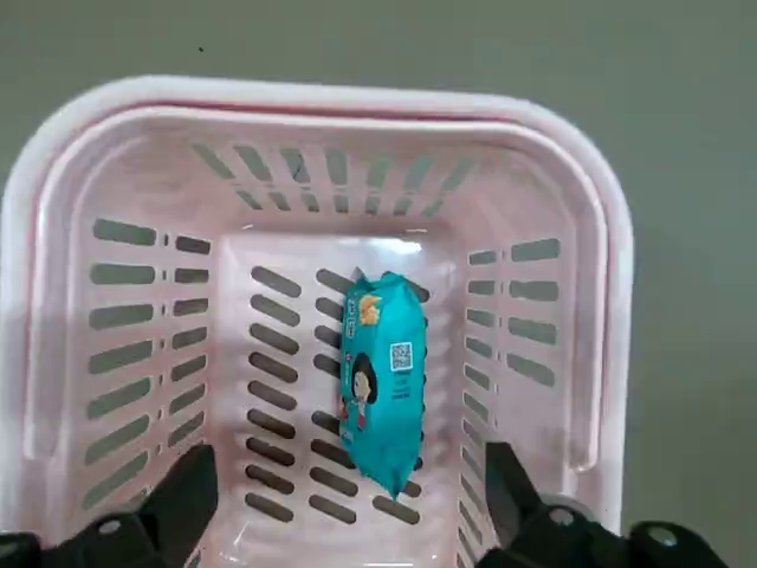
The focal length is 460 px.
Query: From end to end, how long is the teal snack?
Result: roughly 113mm
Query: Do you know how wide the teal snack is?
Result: roughly 49mm
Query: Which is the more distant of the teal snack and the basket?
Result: the teal snack
